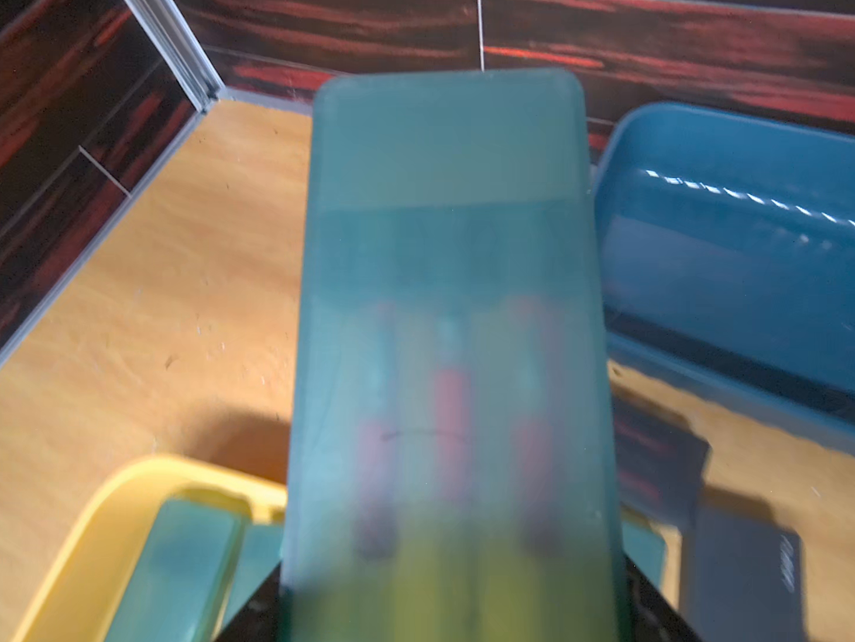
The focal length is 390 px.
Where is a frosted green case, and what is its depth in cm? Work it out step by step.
Location: (450, 238)
Endpoints: (295, 383), (608, 383)
Apparent size = 608 - 295 = 313 px
Actual size ≈ 6.7 cm
Distance from the camera = focal length × actual size / apparent size = 390 × 6.7 / 313 = 8.3 cm
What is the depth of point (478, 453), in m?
0.079
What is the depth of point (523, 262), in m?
0.090
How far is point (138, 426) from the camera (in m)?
0.391
